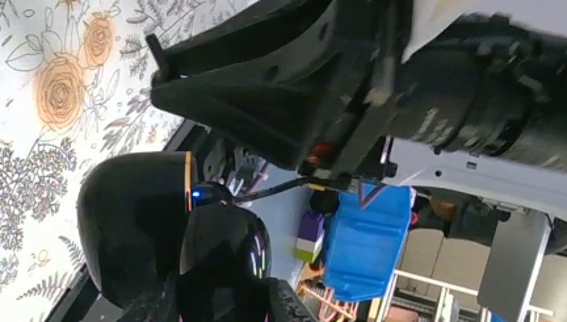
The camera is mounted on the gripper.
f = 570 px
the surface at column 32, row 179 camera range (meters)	0.284
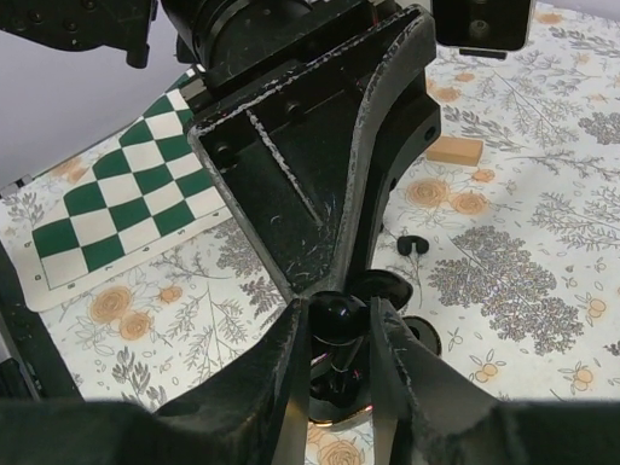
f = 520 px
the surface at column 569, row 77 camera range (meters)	0.558
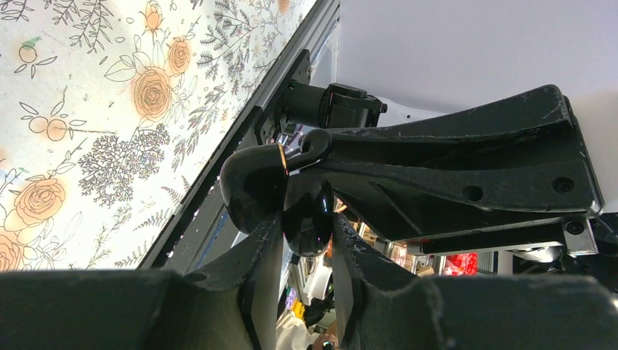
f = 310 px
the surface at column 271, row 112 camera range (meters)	0.449
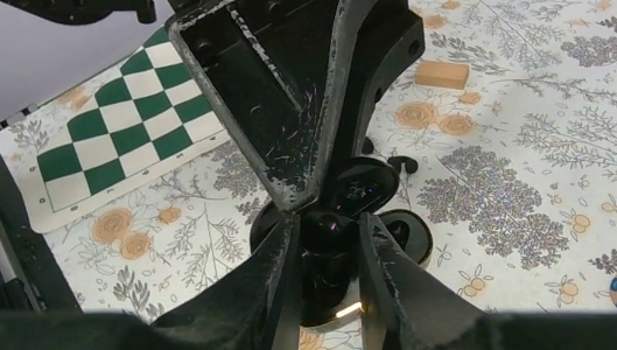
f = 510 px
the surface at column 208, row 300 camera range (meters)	0.086
